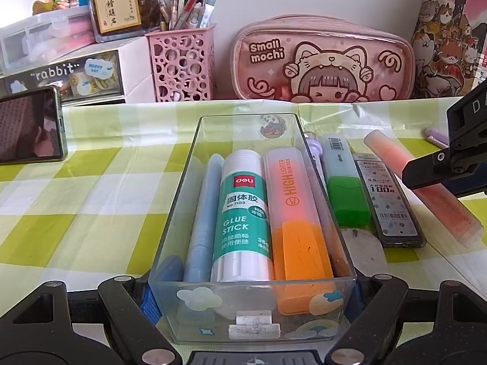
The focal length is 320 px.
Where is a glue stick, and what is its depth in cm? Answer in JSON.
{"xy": [240, 217], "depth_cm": 15.0}
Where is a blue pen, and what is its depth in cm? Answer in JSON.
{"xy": [204, 217], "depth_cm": 16.4}
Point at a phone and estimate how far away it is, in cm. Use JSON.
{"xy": [13, 131], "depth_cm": 26.1}
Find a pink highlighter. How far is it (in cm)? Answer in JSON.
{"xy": [453, 212], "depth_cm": 15.6}
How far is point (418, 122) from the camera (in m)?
0.298
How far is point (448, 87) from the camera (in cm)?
30.2
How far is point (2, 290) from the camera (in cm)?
14.0
